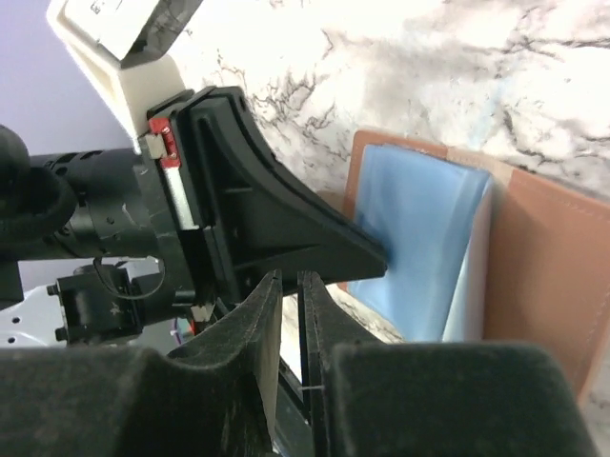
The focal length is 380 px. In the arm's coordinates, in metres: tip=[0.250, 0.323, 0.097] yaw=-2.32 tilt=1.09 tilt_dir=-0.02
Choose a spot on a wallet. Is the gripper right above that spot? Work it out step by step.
Wallet: pixel (538, 281)
Where the gripper would land: (408, 254)
Error right in the image: about 0.059 m
Error up in the image: about -0.004 m
Image right, in the arm's axes = (cos(yaw), sin(yaw)) = (cos(-2.32), sin(-2.32)) = (-0.681, -0.732)
Image up, in the arm's axes = (-sin(yaw), cos(yaw)) = (0.732, -0.681)
Move = error right * image right + error up * image up = 0.059 * (-0.681, -0.732) + (-0.004) * (0.732, -0.681) = (-0.043, -0.040) m
Goal = tip + move = (0.250, 0.323) + (-0.043, -0.040) = (0.207, 0.283) m
Distance to move = sqrt((-0.043)^2 + (-0.040)^2) = 0.059 m
Lined up (within 0.02 m)? 0.059 >= 0.02, so no
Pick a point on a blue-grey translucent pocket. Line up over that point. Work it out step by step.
Blue-grey translucent pocket: pixel (424, 205)
Where the gripper would land: (408, 254)
Error right in the image: about 0.010 m
Error up in the image: about 0.026 m
Image right, in the arm's axes = (cos(yaw), sin(yaw)) = (cos(-2.32), sin(-2.32)) = (-0.681, -0.732)
Image up, in the arm's axes = (-sin(yaw), cos(yaw)) = (0.732, -0.681)
Move = error right * image right + error up * image up = 0.010 * (-0.681, -0.732) + 0.026 * (0.732, -0.681) = (0.012, -0.025) m
Goal = tip + move = (0.250, 0.323) + (0.012, -0.025) = (0.262, 0.298) m
Distance to move = sqrt(0.012^2 + (-0.025)^2) = 0.028 m
Already lined up (within 0.02 m)? 0.028 >= 0.02, so no
